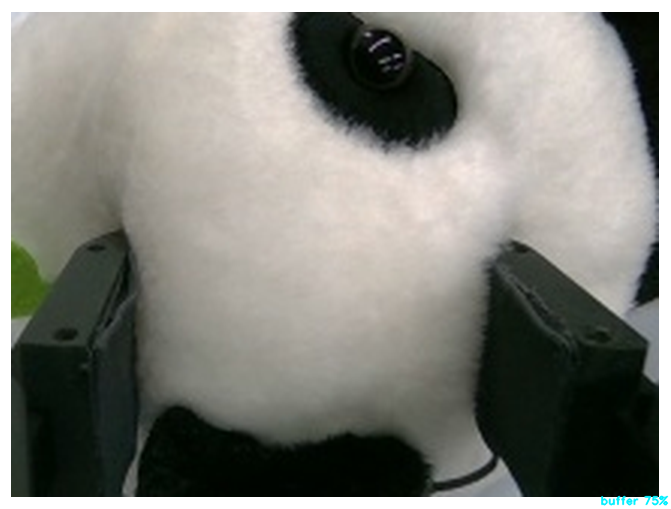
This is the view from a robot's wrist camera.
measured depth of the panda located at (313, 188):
9.8 cm.
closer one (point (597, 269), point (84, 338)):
Point (84, 338).
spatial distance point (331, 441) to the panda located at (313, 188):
4.0 cm.
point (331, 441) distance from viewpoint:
10.5 cm.
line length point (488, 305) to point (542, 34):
5.0 cm.
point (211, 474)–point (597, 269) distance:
6.5 cm.
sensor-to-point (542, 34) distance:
11.3 cm.
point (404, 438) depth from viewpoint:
9.4 cm.
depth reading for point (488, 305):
9.2 cm.
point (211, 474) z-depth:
9.7 cm.
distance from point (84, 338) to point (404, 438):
4.8 cm.
